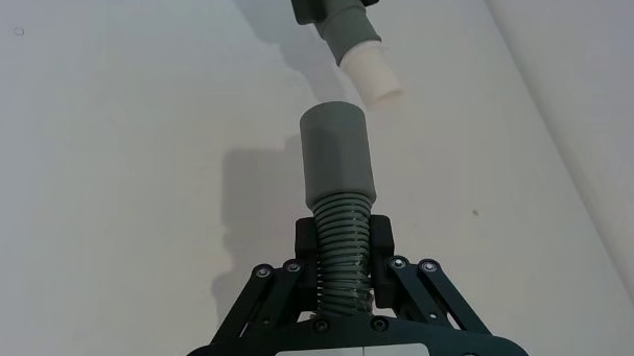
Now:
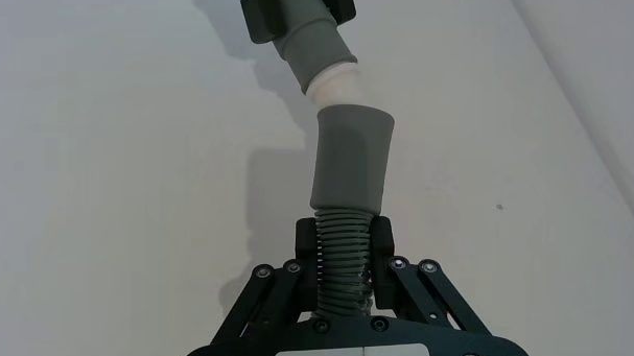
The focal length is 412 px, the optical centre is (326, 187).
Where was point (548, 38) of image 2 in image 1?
[528, 56]
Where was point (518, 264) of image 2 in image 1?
[489, 263]
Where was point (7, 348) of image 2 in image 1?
[30, 315]
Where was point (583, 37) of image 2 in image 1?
[559, 57]
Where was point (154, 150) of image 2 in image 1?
[163, 142]
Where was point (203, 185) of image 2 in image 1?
[208, 176]
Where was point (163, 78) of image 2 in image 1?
[173, 75]
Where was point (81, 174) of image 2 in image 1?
[96, 161]
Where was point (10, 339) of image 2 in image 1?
[33, 308]
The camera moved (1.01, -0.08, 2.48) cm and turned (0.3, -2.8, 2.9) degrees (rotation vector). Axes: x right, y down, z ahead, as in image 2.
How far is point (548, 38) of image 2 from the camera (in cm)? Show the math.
Same point in image 1: (528, 56)
Lens distortion: small
Without the rotation = (528, 56) rotated by (-0.3, 2.8, -2.9) degrees = (546, 44)
Disparity in y = 44 − 38 = 6 px, too small to triangulate
Depth by eye ≈ 50.3 cm
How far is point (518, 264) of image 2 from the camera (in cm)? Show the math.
Same point in image 1: (489, 263)
Lens distortion: small
Without the rotation = (489, 263) rotated by (-0.3, 2.8, -2.9) degrees = (517, 258)
Disparity in y = 258 − 264 = -6 px, too small to triangulate
Depth by eye ≈ 32.4 cm
